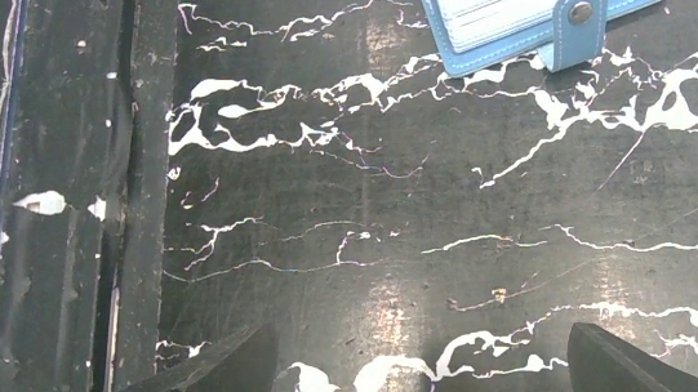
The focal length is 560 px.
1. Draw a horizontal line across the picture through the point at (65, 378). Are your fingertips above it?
Yes.
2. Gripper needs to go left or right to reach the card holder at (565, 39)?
Pretty sure it's right.
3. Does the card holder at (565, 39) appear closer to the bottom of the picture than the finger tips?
No.
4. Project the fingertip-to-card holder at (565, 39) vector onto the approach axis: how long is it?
That'd be 13.1 cm.
